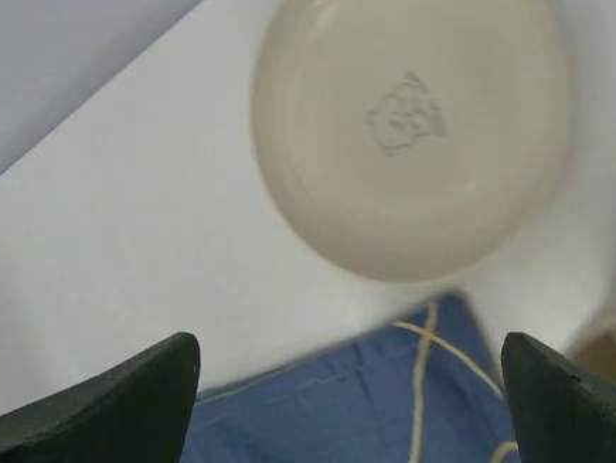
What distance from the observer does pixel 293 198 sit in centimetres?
39.0

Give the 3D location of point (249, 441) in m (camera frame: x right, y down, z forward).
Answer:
(-0.047, 0.170, 0.447)

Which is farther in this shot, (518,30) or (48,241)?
(48,241)

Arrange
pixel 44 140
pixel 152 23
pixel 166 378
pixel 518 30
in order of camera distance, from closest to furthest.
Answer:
pixel 166 378, pixel 518 30, pixel 152 23, pixel 44 140

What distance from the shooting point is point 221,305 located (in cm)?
44.5

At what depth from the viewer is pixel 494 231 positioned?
1.037ft

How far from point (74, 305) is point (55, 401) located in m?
0.491

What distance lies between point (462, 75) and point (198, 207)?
0.225 metres

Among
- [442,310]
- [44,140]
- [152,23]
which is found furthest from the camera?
[44,140]

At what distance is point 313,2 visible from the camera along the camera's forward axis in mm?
356

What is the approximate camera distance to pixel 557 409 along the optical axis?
0.340 ft

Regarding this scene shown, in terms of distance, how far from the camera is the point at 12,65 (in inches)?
16.63

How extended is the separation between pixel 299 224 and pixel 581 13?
0.699 feet

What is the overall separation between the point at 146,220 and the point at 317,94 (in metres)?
0.195

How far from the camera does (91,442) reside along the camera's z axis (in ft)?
0.296

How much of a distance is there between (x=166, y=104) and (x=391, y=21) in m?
0.194

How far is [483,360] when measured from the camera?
0.329 metres

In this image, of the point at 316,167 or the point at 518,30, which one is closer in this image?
the point at 518,30

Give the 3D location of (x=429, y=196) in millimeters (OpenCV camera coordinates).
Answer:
(74, -21, 334)

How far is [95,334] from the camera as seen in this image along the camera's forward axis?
54.3 centimetres

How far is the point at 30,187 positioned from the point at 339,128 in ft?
1.133

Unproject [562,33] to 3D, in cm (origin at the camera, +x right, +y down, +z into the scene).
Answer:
(13.2, -10.3, 28.1)

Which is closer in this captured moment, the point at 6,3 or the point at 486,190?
the point at 486,190
